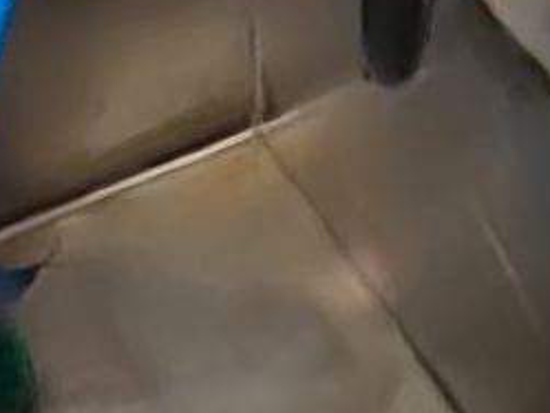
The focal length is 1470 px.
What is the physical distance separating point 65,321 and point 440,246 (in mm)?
299

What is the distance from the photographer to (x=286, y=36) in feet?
3.63

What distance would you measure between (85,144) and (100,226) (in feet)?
0.22

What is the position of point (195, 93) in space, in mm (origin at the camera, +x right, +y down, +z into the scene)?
(-61, -86, 1130)

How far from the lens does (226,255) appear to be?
1.15m

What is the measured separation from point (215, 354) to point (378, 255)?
0.15m

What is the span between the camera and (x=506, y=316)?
43.55 inches

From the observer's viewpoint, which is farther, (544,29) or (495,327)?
(495,327)

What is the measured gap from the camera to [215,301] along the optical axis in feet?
3.72

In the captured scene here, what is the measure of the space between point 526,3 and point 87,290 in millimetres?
469

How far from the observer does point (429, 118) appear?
114.3 centimetres

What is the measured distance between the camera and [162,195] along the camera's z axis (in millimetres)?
1165

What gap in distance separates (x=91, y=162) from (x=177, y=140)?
70mm

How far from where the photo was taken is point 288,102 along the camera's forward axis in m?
1.16

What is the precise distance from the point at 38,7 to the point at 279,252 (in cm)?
28.2

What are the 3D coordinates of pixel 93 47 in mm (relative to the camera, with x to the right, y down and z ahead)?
(-132, -115, 1066)

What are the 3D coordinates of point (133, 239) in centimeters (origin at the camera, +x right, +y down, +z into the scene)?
(-11.0, 2.6, 113.8)

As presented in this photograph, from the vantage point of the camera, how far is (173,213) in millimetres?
1160

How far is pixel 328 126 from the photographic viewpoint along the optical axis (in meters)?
1.16
